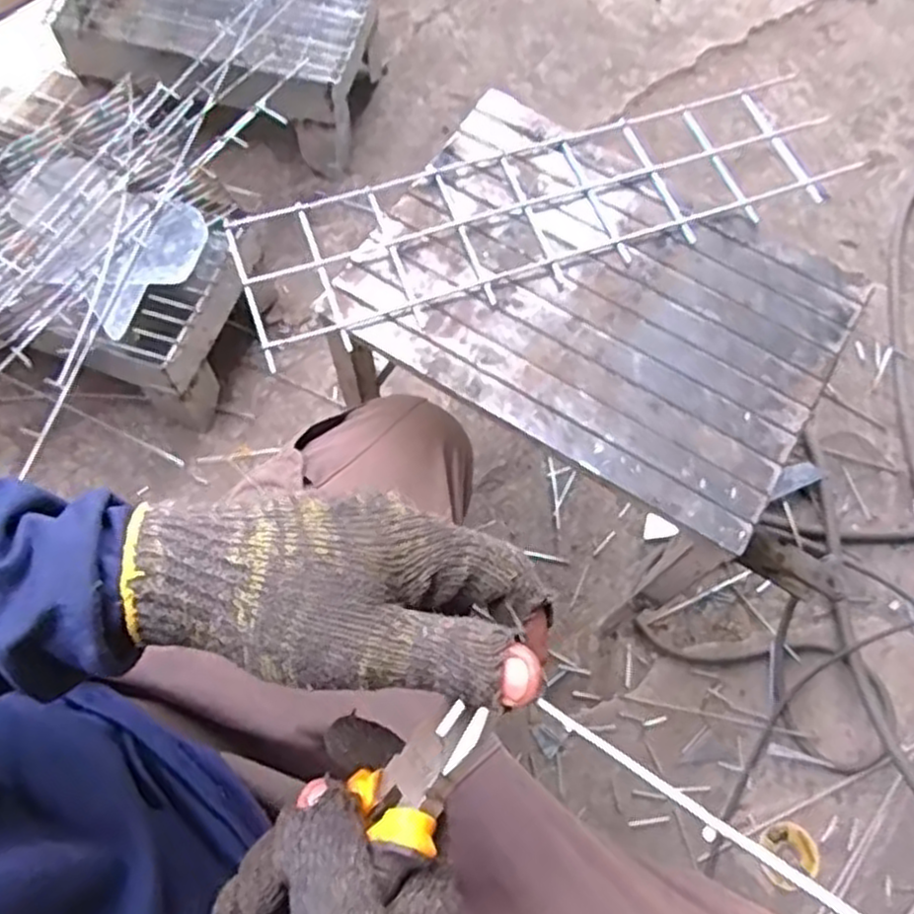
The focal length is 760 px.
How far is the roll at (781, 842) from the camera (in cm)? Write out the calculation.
Opposite edges: (789, 821), (789, 891)
True size ≈ 7.4 cm
Size in pixels = 891 - 821 = 70 px
Depth = focal length · true size / size in pixels = 760 · 7.4 / 70 = 80.3 cm
